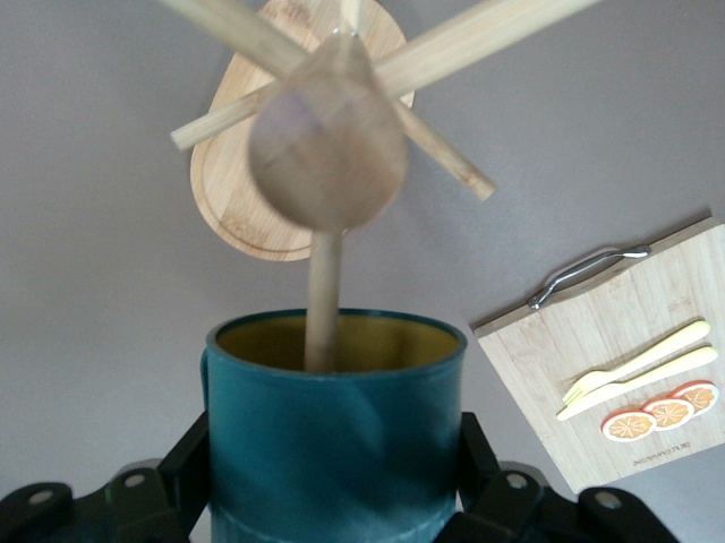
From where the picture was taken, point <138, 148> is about 13.6 inches away.
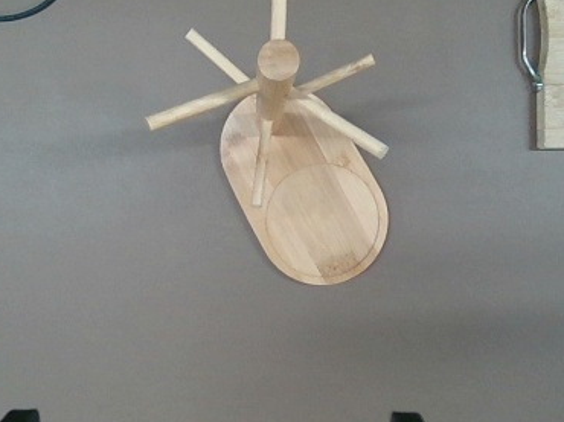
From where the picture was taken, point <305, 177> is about 24.5 inches away.
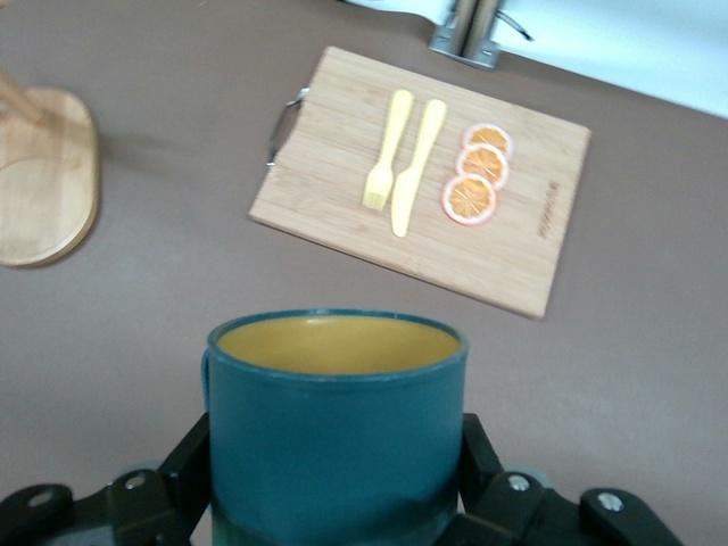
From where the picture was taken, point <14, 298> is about 18.1 inches away.
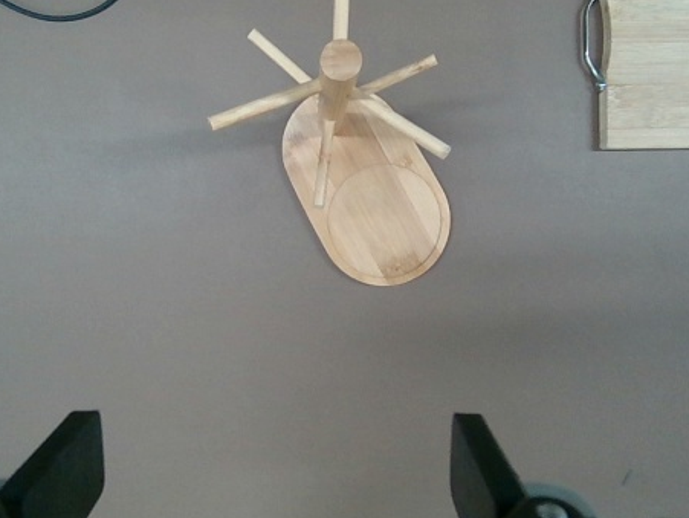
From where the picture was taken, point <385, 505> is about 26.1 inches away.
